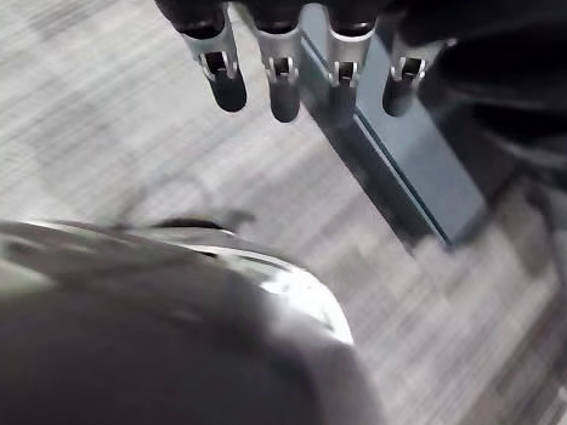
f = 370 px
Between point (71, 394) and point (319, 123), the object deeper in the scene is point (319, 123).
The estimated depth of point (276, 375) from the camera is 7 inches.
Between point (276, 349) and point (432, 324), the one closer to the camera is point (276, 349).
From where the picture was taken, point (90, 379) is about 6 inches away.
Point (376, 219) appears at a camera distance of 26 inches.
